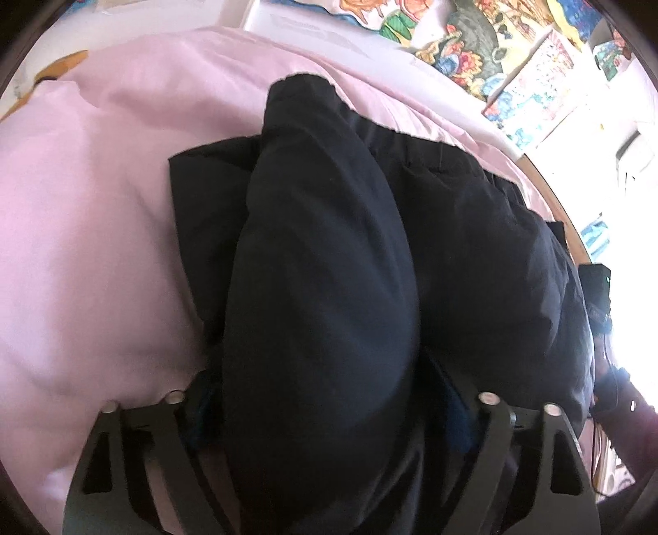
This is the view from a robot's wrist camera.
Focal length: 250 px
Question: Need to know the nearer one: the surface at (302, 389) or the surface at (169, 177).
Answer: The surface at (302, 389).

Question: Which is nearer to us in this shot, the surface at (251, 329) or the surface at (483, 137)?
Answer: The surface at (251, 329).

Question: What's the distance to the surface at (285, 198) from the camera position?
Answer: Approximately 3.2 inches.

Question: From the camera, how far is the surface at (235, 352)?
Answer: Approximately 2.8 inches.

Question: If you measured straight from the surface at (469, 87) to the surface at (169, 177) with a ruler, what would you get?
Answer: Approximately 24.2 inches.

